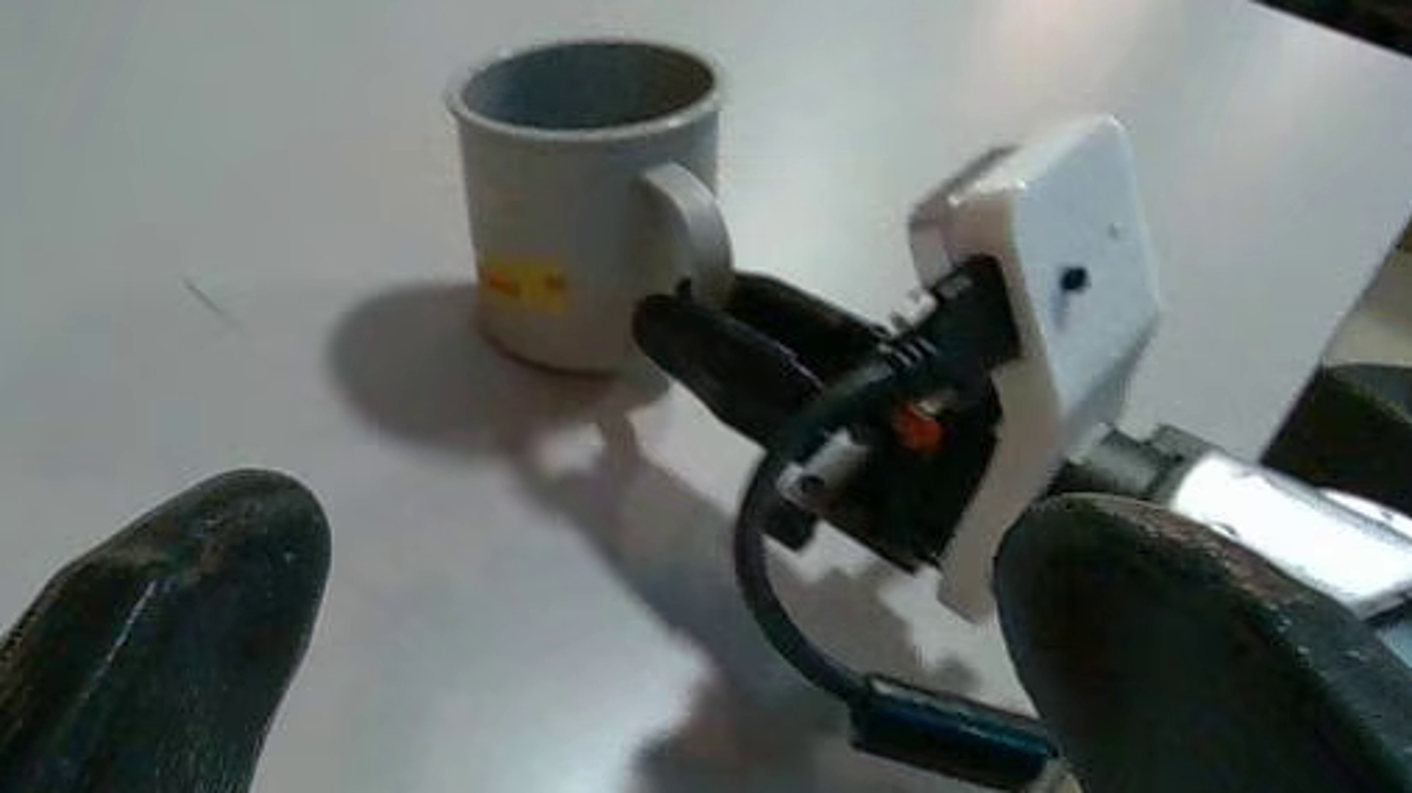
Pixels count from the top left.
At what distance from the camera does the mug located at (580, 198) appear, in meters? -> 0.309 meters
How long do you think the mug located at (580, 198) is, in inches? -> 4.0 inches
